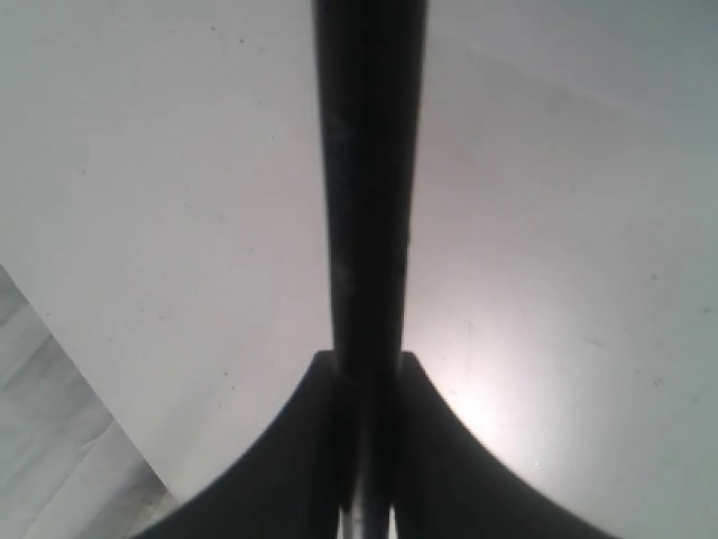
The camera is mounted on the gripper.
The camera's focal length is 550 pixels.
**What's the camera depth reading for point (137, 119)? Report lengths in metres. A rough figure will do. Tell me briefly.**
Point (137, 119) lies at roughly 0.18 meters from the camera.

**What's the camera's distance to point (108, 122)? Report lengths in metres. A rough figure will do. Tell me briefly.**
From the viewpoint of this photo, point (108, 122) is 0.19 meters away.

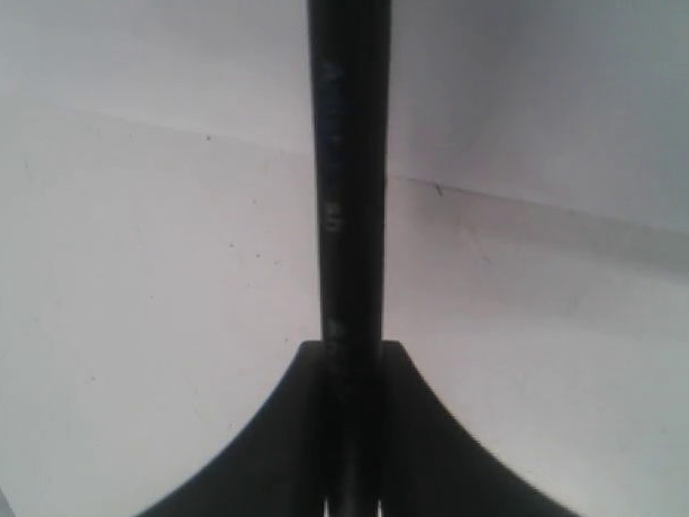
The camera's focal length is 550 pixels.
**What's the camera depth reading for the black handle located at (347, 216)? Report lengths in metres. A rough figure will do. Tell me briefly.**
The black handle located at (347, 216) lies at roughly 0.08 meters from the camera.

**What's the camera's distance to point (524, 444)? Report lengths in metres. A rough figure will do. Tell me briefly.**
From the viewpoint of this photo, point (524, 444) is 0.14 meters away.

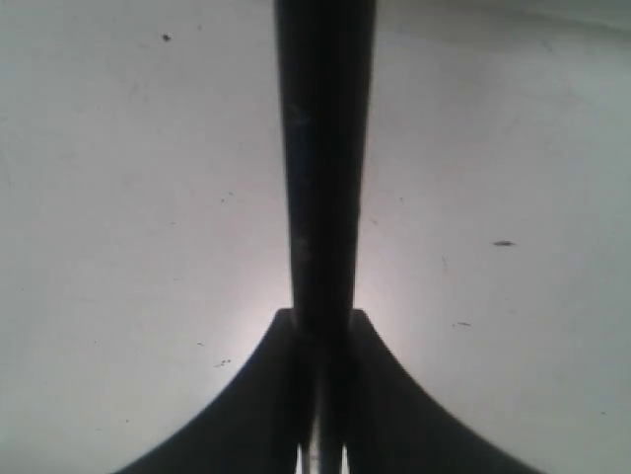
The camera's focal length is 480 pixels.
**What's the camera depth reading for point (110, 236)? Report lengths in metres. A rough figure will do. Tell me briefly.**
Point (110, 236) lies at roughly 0.18 meters from the camera.

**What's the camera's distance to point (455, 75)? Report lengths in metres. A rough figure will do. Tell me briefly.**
From the viewpoint of this photo, point (455, 75) is 0.10 meters away.

